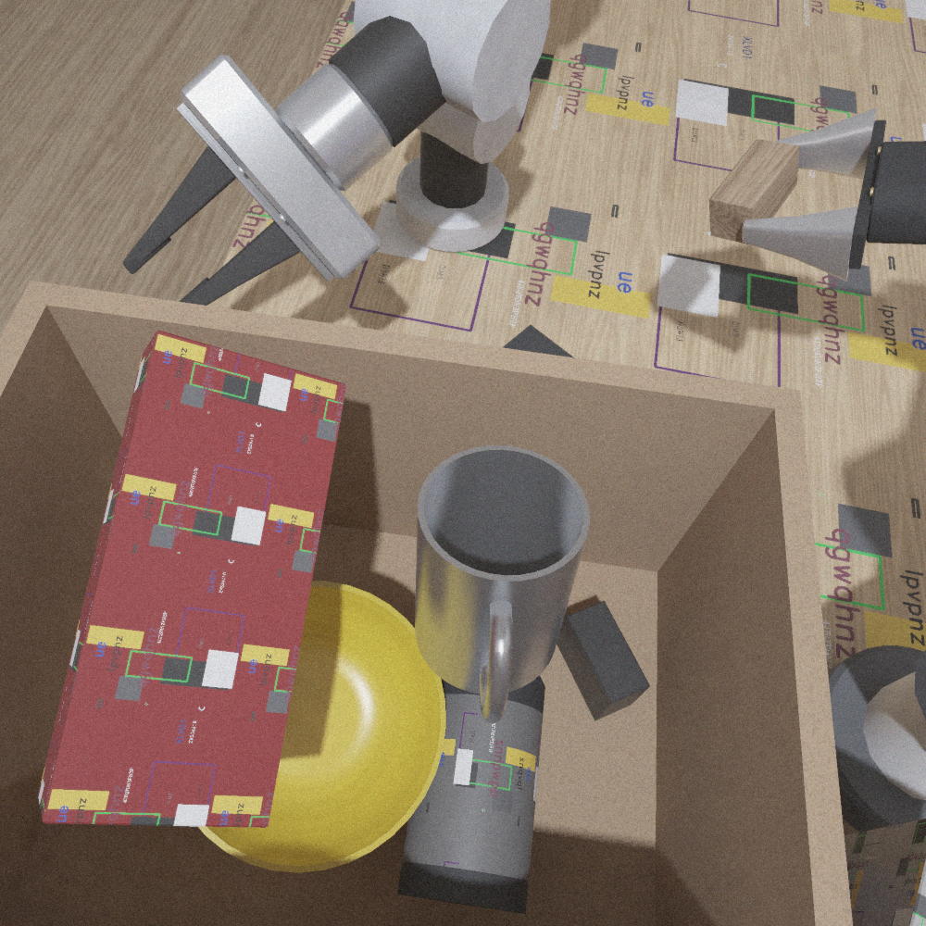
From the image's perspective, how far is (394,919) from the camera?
0.48m

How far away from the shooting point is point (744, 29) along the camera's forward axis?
95.1 centimetres

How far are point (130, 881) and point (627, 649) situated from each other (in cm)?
32.8

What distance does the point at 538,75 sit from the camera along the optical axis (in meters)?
0.88

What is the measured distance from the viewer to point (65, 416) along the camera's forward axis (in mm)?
448

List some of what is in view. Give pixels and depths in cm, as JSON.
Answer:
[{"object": "bottle", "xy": [479, 806], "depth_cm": 41.8}, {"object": "block", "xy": [754, 188], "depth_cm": 45.3}]

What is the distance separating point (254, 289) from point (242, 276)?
9.11 inches

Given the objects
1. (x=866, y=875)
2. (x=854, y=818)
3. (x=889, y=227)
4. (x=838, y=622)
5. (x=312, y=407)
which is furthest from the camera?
(x=838, y=622)

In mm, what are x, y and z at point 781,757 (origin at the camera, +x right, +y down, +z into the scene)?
(135, 125, 346)

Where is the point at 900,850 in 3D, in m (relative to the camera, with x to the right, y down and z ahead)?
(0.201, 0.178, 0.375)

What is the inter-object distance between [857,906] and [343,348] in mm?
366

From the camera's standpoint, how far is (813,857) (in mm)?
308

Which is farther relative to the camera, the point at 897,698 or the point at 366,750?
the point at 897,698

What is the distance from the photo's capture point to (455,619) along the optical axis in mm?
381

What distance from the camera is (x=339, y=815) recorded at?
435 mm

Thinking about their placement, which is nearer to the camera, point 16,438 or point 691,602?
point 16,438

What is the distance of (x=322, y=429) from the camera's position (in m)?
0.36

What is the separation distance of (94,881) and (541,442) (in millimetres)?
366
